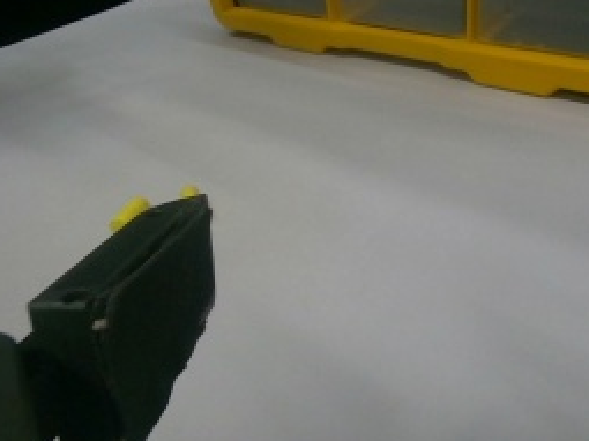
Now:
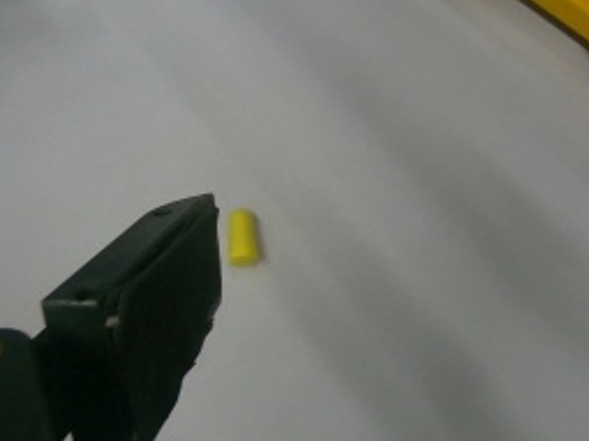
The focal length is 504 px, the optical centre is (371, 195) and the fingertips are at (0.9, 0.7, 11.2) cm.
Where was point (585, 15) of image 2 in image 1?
[426, 44]
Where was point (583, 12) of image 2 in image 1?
[424, 43]
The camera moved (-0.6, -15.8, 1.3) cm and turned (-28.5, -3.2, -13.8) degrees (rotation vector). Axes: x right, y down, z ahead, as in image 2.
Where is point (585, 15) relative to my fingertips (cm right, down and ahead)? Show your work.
In image 1: (426, 44)
Lens distortion: small
Corrected for the turn = (426, 44) rotated by (28.5, 3.2, 13.8) degrees = (564, -281)
Shift in y = -281 - 15 = -296 px
Pixels from centre = -281 - 195 = -476 px
Depth = (focal length · move down - pixels from centre · move ahead) / shift = (504 · (-15.8) - (-476) · 1.3) / (-296) = (-7963.2 - (-618.8)) / (-296) = -7344.4 / (-296) = 24.8 cm
Right of the camera ≈ 10.6 cm
Down from the camera ≈ -9.0 cm
Offset = (right, down, depth) - fingertips = (10.6, -9.0, 24.8) - (0.9, 0.7, 11.2) = (9.7, -9.7, 13.6) cm
Between the fingers? no
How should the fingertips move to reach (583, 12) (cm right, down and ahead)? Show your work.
In image 1: (424, 43)
Lens distortion: small
Corrected for the turn = (424, 43) rotated by (28.5, 3.2, 13.8) degrees = (562, -283)
Shift in y = -283 - 12 = -295 px
Pixels from centre = -283 - 195 = -478 px
Depth = (focal length · move down - pixels from centre · move ahead) / shift = (504 · (-15.8) - (-478) · 1.3) / (-295) = (-7963.2 - (-621.4)) / (-295) = -7341.8 / (-295) = 24.9 cm
Right of the camera = (x - centre x) · depth / focal length = (583 - 371) · 24.9 / 504 = 10.5 cm
Down from the camera = (y - centre y) · depth / focal length = (12 - 195) · 24.9 / 504 = -9.0 cm
Offset = (right, down, depth) - fingertips = (10.5, -9.0, 24.9) - (0.9, 0.7, 11.2) = (9.6, -9.7, 13.7) cm
Between the fingers? no
